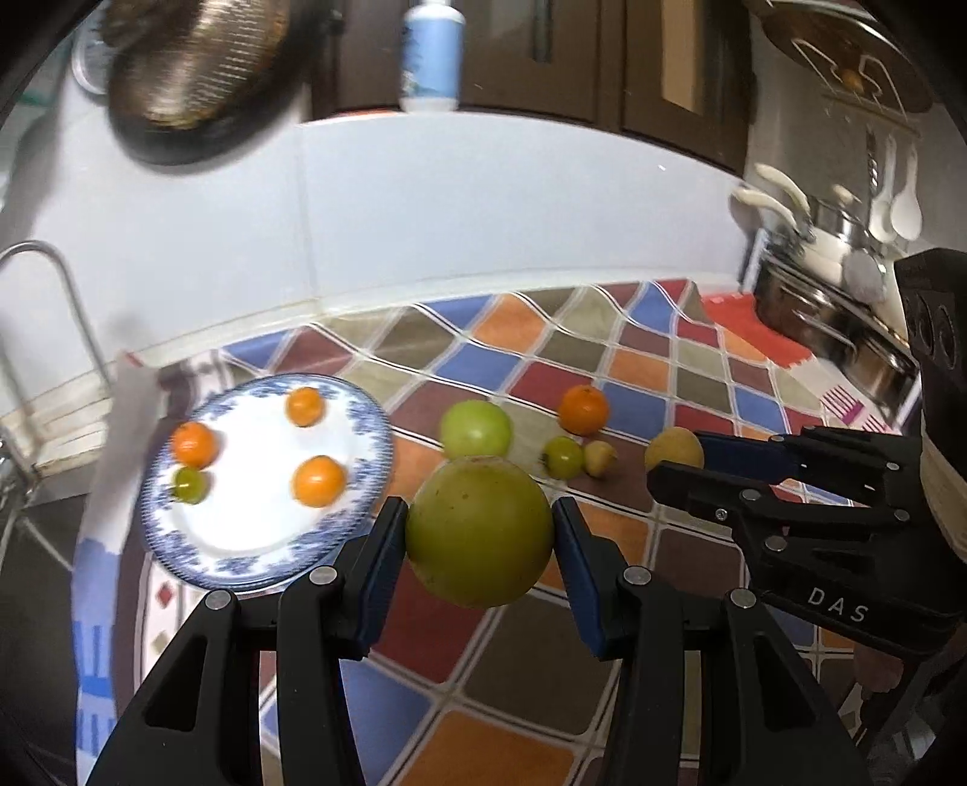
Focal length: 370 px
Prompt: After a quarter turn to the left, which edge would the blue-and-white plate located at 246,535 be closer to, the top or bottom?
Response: bottom

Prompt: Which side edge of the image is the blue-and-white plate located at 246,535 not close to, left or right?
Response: right

